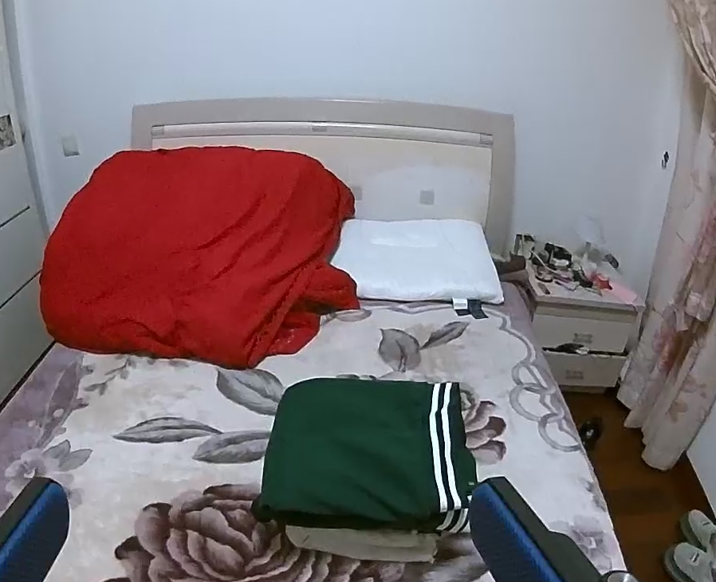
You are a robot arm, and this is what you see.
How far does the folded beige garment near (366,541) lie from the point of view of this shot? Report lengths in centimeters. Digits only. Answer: 60.4
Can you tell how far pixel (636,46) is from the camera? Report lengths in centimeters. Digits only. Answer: 146.2
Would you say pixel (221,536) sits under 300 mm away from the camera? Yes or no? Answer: no
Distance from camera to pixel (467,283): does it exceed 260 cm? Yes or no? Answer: no
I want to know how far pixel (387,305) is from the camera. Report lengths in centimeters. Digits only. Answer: 133.2
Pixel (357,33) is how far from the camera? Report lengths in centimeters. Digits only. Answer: 151.3
